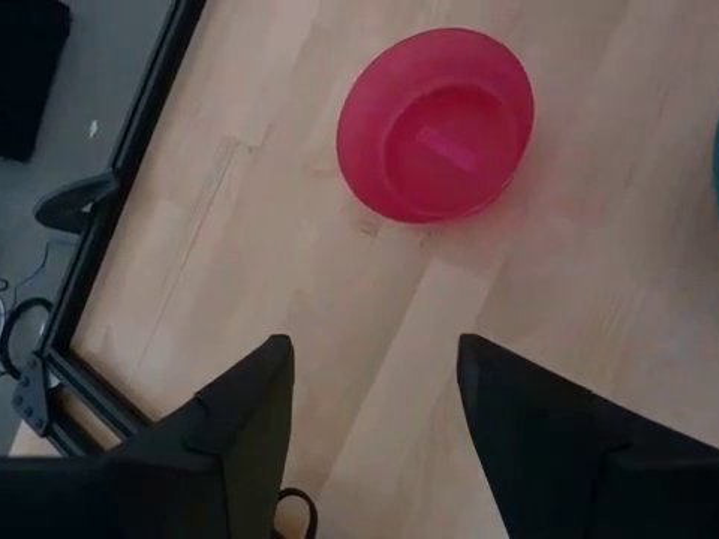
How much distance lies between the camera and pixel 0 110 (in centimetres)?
168.6

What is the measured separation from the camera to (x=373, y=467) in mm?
324

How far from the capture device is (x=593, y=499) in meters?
0.062

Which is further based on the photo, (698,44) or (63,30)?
(63,30)

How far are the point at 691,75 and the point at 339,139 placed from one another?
20.0 cm

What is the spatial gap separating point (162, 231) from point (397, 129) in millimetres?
233

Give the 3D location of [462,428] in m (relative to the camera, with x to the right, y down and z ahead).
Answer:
(0.063, 0.099, 0.303)

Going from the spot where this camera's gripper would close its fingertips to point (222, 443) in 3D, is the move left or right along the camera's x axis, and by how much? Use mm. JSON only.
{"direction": "left", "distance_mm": 22}

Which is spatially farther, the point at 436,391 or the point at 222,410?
the point at 436,391

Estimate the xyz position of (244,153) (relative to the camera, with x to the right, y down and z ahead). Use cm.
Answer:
(-9.6, -9.7, 40.0)

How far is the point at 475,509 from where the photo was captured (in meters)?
0.295

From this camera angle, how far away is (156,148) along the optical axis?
44.6 centimetres

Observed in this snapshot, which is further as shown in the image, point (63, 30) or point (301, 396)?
point (63, 30)

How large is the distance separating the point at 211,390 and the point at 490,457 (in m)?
0.053

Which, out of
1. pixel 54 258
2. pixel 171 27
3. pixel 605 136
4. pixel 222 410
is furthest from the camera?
pixel 54 258

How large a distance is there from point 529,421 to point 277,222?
12.63 inches

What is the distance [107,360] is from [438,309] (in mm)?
321

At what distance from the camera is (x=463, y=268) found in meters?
0.314

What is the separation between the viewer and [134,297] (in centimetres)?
43.8

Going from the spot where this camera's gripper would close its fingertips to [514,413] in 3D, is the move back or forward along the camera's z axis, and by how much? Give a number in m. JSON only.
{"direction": "back", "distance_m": 0.028}

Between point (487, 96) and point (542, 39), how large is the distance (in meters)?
0.047

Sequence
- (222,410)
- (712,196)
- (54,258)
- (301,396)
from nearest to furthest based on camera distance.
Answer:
(222,410) < (712,196) < (301,396) < (54,258)

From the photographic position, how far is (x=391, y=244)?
336 millimetres

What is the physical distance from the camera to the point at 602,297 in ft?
0.917

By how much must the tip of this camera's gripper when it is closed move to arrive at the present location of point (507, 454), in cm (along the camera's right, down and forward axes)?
(2.1, 1.2, -2.5)

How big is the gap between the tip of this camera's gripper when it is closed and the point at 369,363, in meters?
0.228

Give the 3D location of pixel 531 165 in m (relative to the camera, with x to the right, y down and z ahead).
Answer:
(0.105, -0.064, 0.304)
